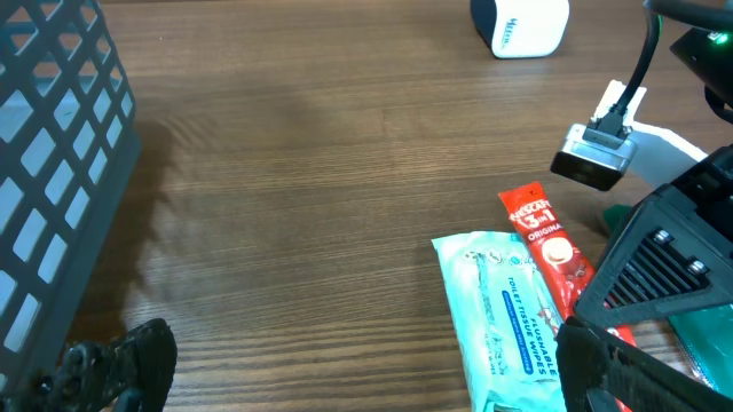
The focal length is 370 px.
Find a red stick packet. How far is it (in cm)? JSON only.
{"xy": [566, 268], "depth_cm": 22.3}
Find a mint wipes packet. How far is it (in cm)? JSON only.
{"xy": [505, 315], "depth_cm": 20.9}
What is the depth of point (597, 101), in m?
0.403
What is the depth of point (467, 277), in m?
0.225
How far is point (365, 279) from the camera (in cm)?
25.8
